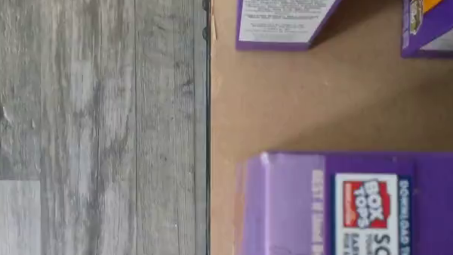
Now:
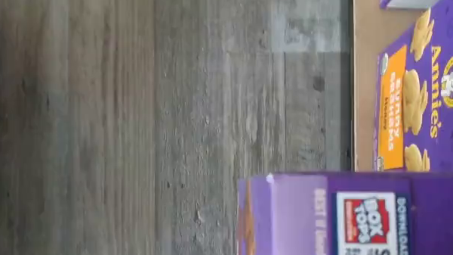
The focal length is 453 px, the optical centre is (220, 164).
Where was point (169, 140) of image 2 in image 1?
out of view
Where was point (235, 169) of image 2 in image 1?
[59, 44]
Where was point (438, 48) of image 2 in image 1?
out of view
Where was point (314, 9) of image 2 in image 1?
out of view
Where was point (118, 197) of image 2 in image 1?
out of view
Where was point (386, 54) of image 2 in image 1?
out of view
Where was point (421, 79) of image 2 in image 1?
out of view
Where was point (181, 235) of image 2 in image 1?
out of view
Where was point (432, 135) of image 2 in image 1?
out of view
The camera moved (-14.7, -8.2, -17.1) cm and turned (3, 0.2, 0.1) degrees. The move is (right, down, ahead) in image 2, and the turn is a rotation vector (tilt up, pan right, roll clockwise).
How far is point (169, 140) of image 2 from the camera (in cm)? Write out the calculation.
In image 1: out of view, so can't triangulate
Estimated depth: about 54.2 cm
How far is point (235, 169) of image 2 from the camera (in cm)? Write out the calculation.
In image 1: (59, 44)
Lens distortion: small
Without the rotation = (59, 44) rotated by (-3, -0.2, -0.1) degrees = (59, 69)
Disparity in x = 59 - 235 = -176 px
Pixels from centre = 59 - 220 = -161 px
Depth = (focal length * move right - pixels from centre * move ahead) / disparity = (453 * (-14.7) - (-161) * (-17.1)) / (-176) = (-6659.1 - 2753.1) / (-176) = -9412.2 / (-176) = 53.5 cm
